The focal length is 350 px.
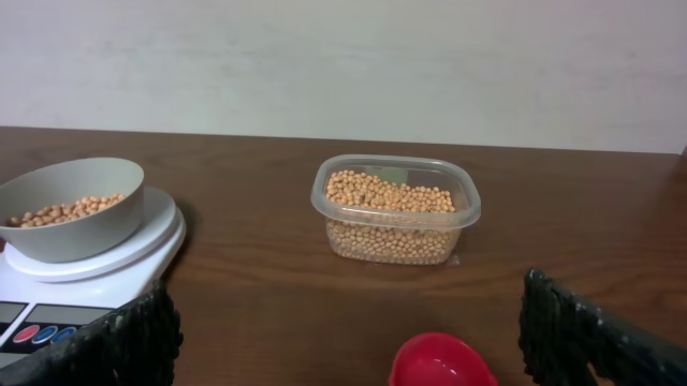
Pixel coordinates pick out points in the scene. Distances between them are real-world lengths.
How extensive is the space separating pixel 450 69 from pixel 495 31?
82 mm

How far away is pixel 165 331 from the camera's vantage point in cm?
9.2

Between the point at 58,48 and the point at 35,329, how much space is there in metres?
0.511

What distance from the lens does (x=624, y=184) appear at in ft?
1.663

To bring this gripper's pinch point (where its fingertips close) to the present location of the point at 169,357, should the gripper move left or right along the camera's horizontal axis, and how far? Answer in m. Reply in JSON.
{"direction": "left", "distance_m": 0.046}

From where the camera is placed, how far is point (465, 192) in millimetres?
348

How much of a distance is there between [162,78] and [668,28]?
792 mm

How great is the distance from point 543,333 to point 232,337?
0.258 m

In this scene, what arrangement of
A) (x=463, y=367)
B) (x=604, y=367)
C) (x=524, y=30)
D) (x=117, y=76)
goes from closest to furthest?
1. (x=604, y=367)
2. (x=463, y=367)
3. (x=524, y=30)
4. (x=117, y=76)

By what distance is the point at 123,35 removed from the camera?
550mm

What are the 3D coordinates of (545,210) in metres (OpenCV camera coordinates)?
(0.264, 0.025, 0.445)

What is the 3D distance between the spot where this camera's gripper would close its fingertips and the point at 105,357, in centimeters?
5.4

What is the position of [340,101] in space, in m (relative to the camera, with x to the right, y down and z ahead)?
(0.001, -0.153, 0.591)

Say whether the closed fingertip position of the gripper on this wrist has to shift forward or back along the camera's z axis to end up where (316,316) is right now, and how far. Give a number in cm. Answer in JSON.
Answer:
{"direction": "forward", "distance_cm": 20.5}

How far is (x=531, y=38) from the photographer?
52.8 cm

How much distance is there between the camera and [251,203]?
17.63 inches

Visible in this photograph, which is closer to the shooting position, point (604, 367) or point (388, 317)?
point (604, 367)

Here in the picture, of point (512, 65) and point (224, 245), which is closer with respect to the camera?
point (224, 245)

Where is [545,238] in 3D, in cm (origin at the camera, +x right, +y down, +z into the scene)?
(23.5, 5.4, 39.5)

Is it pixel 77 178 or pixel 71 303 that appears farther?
pixel 77 178

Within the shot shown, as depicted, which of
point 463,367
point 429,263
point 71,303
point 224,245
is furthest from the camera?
point 224,245

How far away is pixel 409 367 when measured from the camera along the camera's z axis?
9.43 inches

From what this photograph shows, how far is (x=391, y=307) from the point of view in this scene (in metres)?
0.309

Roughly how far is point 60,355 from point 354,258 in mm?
306

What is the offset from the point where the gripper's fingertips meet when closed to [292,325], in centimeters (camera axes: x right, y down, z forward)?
(-4.0, 7.8, 19.7)

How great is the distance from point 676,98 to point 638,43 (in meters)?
0.127

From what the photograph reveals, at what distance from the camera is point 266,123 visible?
2.024ft
